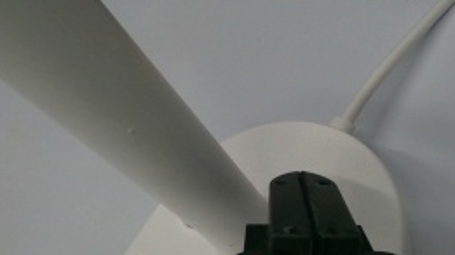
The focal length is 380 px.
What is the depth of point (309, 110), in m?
0.195
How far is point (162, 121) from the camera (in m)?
0.080
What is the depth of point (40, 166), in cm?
27.4
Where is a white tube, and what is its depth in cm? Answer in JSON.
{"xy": [21, 14], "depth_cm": 5.7}
